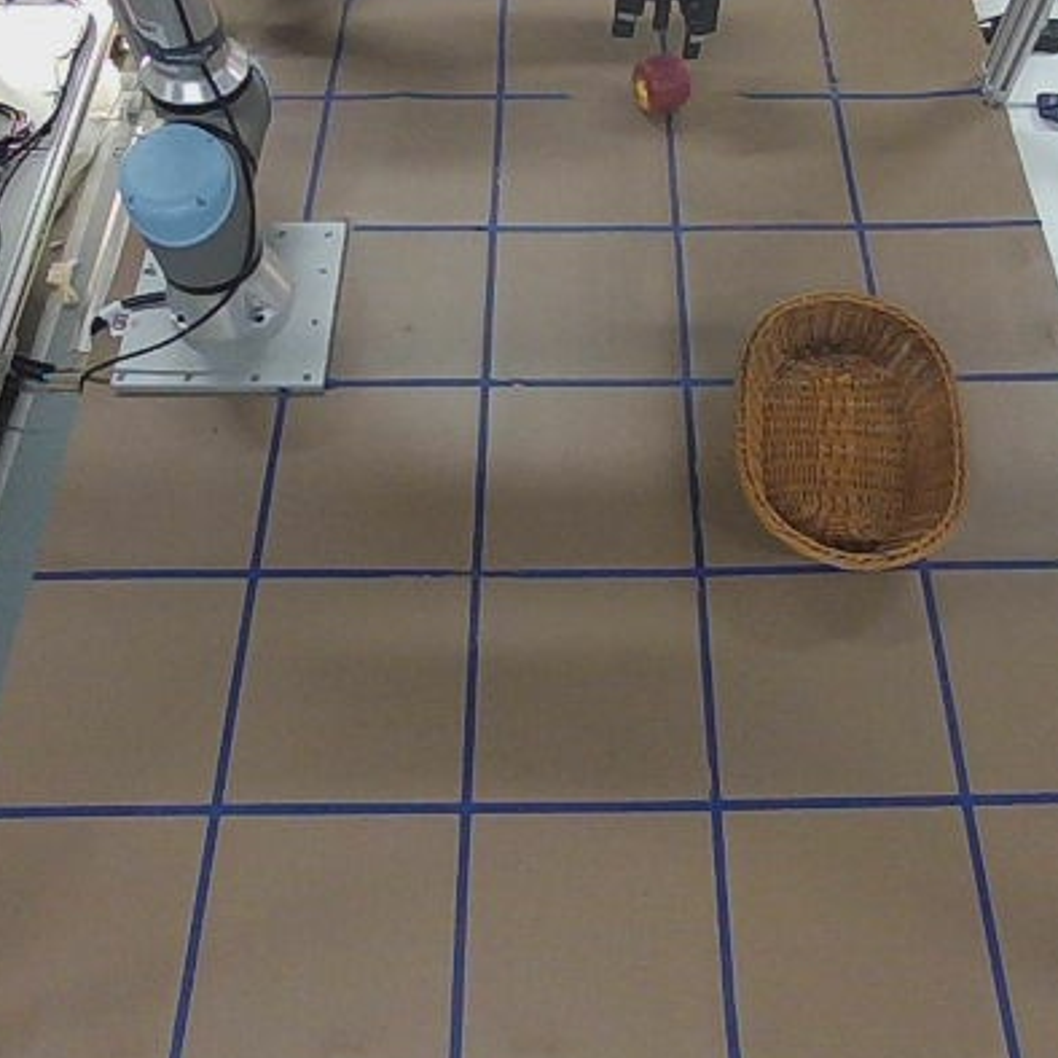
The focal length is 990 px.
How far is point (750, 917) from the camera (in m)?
0.897
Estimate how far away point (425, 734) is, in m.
0.980
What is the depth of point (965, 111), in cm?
139.8
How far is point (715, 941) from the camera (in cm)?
89.0
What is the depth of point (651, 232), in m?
1.299
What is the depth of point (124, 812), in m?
0.946
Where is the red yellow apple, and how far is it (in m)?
(659, 81), 1.343 m
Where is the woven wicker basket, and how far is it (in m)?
(852, 430), 1.126 m
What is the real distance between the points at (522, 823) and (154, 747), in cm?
37.2
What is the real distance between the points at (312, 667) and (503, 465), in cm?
29.7
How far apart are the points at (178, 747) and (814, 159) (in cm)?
106.1
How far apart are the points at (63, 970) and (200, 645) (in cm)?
30.3
